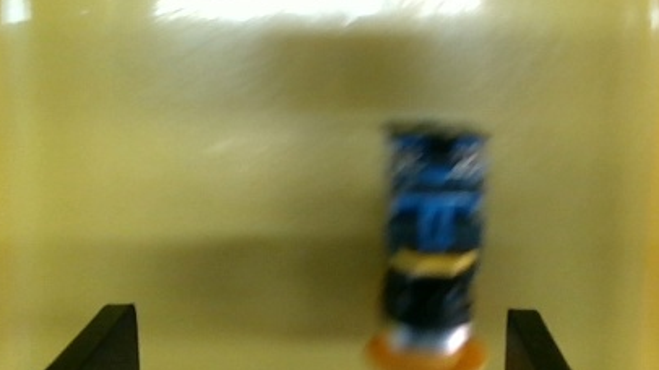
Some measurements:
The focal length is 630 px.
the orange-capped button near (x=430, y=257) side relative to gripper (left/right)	Right
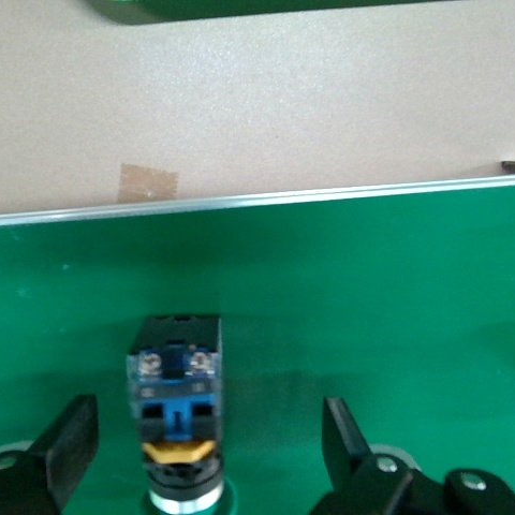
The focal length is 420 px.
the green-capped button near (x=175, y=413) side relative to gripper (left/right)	Left
